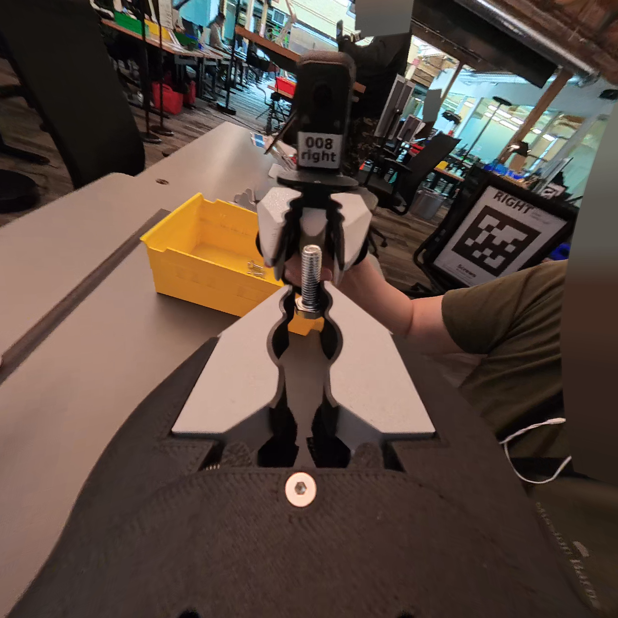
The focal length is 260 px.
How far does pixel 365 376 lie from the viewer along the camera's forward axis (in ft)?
0.258

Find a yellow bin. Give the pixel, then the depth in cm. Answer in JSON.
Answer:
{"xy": [187, 240], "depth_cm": 50.2}

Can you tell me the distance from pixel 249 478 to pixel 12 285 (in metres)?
0.499

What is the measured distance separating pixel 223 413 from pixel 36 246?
553 mm

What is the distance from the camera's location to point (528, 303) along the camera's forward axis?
1.082 ft

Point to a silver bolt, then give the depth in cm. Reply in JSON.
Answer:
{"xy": [311, 274], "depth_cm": 12.8}

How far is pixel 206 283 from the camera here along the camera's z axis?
1.317ft

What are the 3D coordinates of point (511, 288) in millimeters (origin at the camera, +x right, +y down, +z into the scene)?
(274, -28, 350)

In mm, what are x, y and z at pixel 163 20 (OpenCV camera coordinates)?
(-1361, -2709, 2434)

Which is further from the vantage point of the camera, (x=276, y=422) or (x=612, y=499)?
(x=612, y=499)

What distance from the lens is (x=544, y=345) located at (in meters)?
0.312

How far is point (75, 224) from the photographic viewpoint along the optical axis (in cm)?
48.0

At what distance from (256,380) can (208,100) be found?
665.1 centimetres

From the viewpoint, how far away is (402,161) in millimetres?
4521

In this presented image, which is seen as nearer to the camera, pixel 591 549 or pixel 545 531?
pixel 591 549

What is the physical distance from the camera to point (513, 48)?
182.51 inches

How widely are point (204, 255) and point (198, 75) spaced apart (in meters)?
5.857

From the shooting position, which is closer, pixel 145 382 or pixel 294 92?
pixel 294 92

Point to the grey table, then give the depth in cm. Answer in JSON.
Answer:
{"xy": [100, 334], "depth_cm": 34.7}

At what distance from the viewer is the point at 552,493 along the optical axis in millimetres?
274
